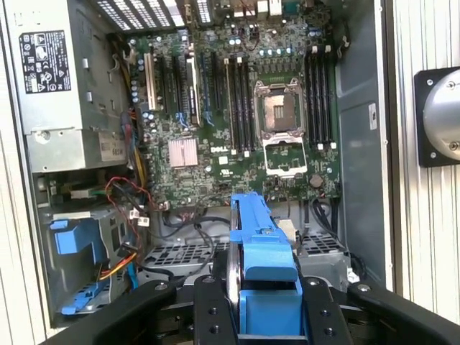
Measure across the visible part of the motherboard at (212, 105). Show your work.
Real span: about 31.9 cm
Edges: (136, 111), (335, 98)
Apparent span = sqrt((335 - 136)^2 + (111 - 98)^2) = 199 px
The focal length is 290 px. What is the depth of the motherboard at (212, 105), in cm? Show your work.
Depth = focal length * real span / apparent span = 290 * 31.9 / 199 = 46.5 cm
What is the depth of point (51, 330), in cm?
32.8
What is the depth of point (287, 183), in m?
0.47
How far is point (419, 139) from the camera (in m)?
0.48
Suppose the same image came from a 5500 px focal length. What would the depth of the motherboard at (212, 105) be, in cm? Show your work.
Depth = focal length * real span / apparent span = 5500 * 31.9 / 199 = 881.7 cm
